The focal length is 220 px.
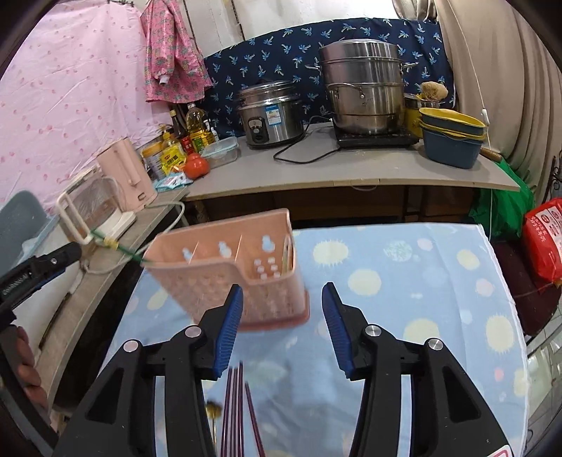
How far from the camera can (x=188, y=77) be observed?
2.567 ft

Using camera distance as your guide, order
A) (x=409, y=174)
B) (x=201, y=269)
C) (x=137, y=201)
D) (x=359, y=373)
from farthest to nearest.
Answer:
(x=137, y=201), (x=409, y=174), (x=201, y=269), (x=359, y=373)

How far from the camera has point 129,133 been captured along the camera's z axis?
0.740 meters

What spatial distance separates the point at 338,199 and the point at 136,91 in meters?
1.072

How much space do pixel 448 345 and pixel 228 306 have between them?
27.4 cm

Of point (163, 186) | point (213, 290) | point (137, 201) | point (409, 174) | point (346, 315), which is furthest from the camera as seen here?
point (163, 186)

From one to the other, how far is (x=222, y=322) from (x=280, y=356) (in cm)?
20.3

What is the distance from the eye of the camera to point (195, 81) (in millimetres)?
807

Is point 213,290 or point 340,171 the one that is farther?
point 340,171

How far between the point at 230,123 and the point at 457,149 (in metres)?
1.087

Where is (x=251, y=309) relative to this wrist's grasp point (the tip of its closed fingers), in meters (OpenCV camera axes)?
(-0.039, 0.053, 0.125)

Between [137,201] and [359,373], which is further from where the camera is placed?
[137,201]

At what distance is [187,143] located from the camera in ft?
2.919

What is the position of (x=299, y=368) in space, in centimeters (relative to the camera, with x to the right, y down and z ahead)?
(2.1, 16.1, 22.9)

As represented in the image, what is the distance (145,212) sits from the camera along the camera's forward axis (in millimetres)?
573

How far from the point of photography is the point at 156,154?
75.6 centimetres

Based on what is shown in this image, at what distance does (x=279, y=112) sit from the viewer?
2.312 feet

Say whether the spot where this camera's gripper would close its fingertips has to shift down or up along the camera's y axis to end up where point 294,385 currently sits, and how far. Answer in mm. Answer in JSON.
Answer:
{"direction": "down", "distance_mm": 140}

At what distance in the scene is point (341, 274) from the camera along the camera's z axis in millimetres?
327

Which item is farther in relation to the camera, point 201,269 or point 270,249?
point 270,249

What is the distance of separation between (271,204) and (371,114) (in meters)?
0.446

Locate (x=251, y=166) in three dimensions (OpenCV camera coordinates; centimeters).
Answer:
(-10.5, -23.4, 69.9)

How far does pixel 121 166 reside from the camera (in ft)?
1.624

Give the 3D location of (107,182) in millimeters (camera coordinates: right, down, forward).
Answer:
(-537, -165, 489)

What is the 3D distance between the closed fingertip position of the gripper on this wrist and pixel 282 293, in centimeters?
11.0

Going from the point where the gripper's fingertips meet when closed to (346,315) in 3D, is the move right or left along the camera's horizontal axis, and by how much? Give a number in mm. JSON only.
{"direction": "right", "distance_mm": 26}

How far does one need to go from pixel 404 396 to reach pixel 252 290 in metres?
0.217
